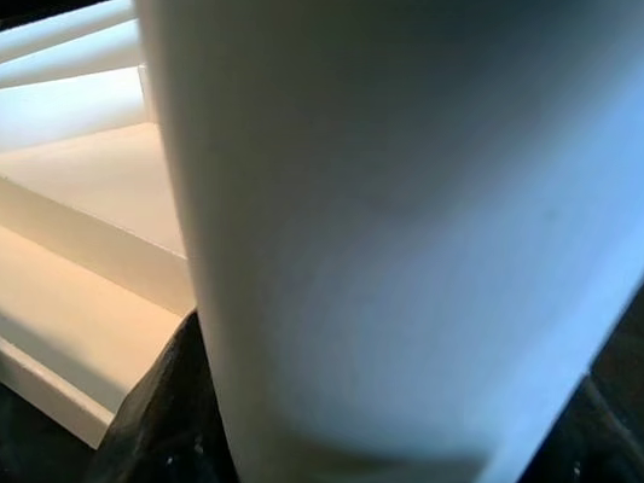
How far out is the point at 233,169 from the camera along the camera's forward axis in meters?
0.047

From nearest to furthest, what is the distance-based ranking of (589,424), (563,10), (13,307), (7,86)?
(563,10), (589,424), (13,307), (7,86)

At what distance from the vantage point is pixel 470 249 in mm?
46

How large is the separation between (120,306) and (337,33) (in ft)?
0.596

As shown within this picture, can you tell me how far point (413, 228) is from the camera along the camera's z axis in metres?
0.045

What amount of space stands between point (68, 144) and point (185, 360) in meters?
0.268

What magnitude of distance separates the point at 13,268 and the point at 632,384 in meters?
0.240

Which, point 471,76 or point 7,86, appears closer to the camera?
point 471,76

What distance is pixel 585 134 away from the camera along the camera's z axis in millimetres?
42

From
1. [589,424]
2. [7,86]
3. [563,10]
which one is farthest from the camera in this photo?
[7,86]

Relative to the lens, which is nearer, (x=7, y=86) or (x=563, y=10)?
(x=563, y=10)

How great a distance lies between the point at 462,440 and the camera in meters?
0.054

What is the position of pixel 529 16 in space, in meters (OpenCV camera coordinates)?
(0.015, -0.016, 0.036)

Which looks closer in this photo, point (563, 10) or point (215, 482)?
point (563, 10)

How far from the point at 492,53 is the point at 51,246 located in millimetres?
222

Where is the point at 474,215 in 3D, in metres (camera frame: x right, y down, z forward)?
(0.014, -0.002, 0.044)

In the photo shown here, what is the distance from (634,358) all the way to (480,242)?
157 millimetres

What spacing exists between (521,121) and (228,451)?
2.03 inches

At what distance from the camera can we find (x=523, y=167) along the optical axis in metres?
0.043

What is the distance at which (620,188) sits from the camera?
0.153 feet

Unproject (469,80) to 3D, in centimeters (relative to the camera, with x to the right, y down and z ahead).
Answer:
(1.2, -1.3, 3.9)

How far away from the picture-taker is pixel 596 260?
0.051 meters

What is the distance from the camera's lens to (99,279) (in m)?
0.205
